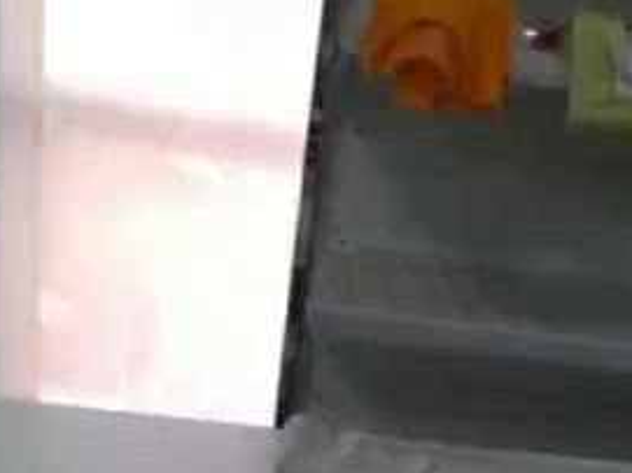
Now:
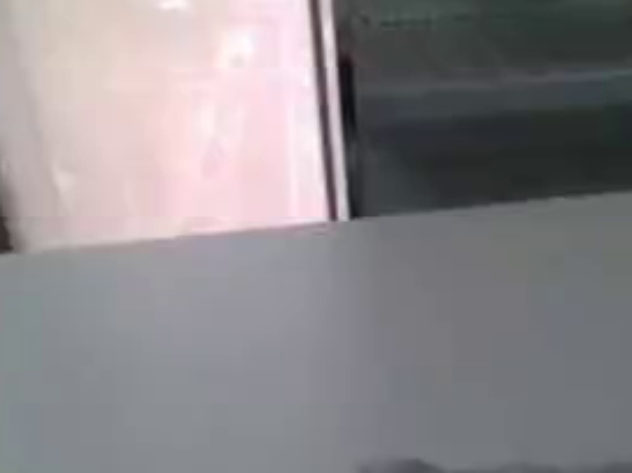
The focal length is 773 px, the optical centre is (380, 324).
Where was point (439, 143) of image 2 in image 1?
[391, 359]
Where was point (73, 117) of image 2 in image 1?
[69, 266]
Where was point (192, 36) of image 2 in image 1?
[195, 220]
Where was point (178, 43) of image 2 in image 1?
[181, 223]
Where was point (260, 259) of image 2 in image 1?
[141, 440]
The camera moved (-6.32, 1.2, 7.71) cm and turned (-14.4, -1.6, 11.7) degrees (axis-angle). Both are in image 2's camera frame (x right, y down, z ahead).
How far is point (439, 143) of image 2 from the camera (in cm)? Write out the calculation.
In image 1: (391, 359)
Lens distortion: small
Corrected for the turn = (391, 359) rotated by (14.4, 1.6, -11.7) degrees = (400, 158)
Disparity in x = 400 - 439 = -39 px
Pixels from centre = 400 - 380 = 20 px
Depth = (focal length · move right - pixels from centre · move ahead) / disparity = (773 · (-6.32) - 20 · 7.71) / (-39) = (-4885.36 - 154.2) / (-39) = -5039.56 / (-39) = 129.2 cm
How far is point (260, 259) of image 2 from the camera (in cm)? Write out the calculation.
In image 1: (141, 440)
Lens distortion: small
Corrected for the turn = (141, 440) rotated by (14.4, 1.6, -11.7) degrees = (176, 289)
Disparity in x = 176 - 260 = -84 px
Pixels from centre = 176 - 380 = -204 px
Depth = (focal length · move right - pixels from centre · move ahead) / disparity = (773 · (-6.32) - (-204) · 7.71) / (-84) = (-4885.36 - (-1572.84)) / (-84) = -3312.52 / (-84) = 39.4 cm
